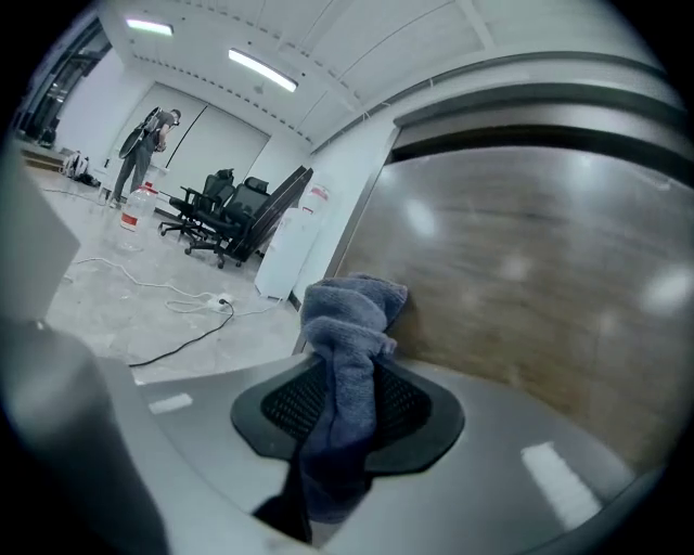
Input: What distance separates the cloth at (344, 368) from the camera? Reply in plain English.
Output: The cloth at (344, 368) is at a depth of 8.4cm.
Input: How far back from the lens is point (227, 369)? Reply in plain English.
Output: Seen from the camera, point (227, 369) lies at a depth of 47.0cm.
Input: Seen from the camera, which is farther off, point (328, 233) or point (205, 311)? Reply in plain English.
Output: Of the pair point (328, 233) and point (205, 311), the one farther out is point (328, 233).
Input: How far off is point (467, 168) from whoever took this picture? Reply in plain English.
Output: Point (467, 168) has a depth from the camera of 9.1cm.
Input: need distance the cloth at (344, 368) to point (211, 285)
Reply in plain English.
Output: Between the cloth at (344, 368) and point (211, 285), the distance is 133.7cm.
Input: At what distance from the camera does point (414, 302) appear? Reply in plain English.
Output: Measured from the camera, point (414, 302) is 9.6cm away.
